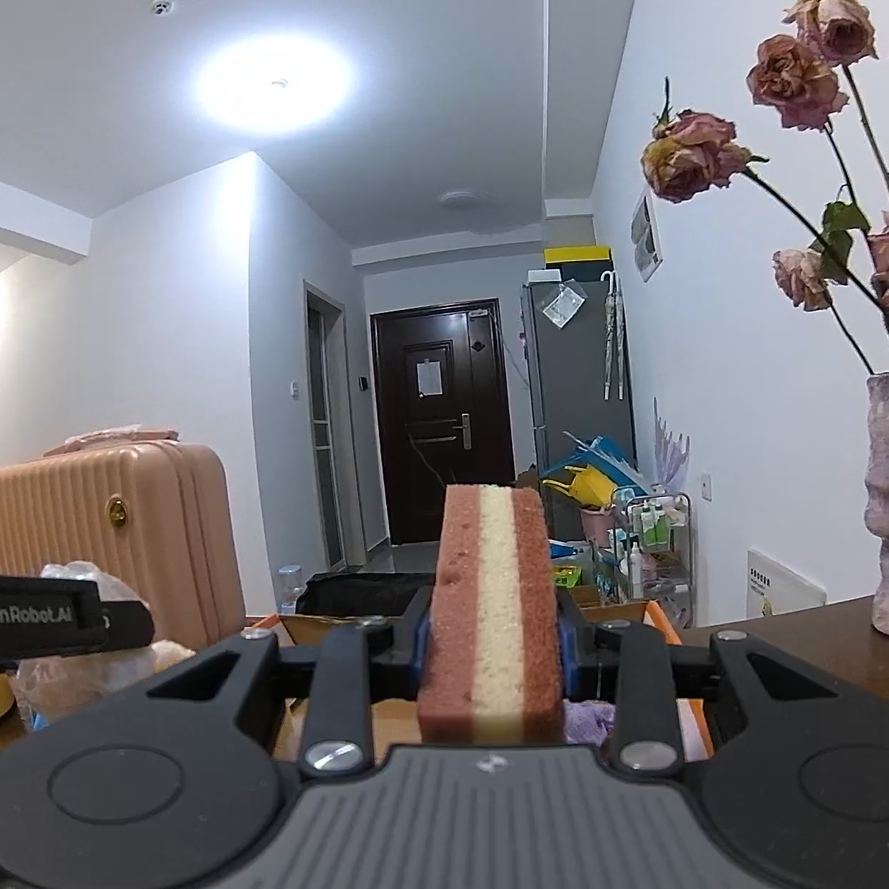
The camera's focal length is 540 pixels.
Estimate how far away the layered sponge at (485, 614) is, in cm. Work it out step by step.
True size ≈ 2.8 cm
Edges: (430, 614), (557, 614)
Size in pixels = 557 − 430 = 127 px
Depth = focal length × true size ÷ size in pixels = 540 × 2.8 ÷ 127 = 11.9 cm
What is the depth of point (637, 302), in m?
2.46
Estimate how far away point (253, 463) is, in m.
2.58
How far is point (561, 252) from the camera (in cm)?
303.3
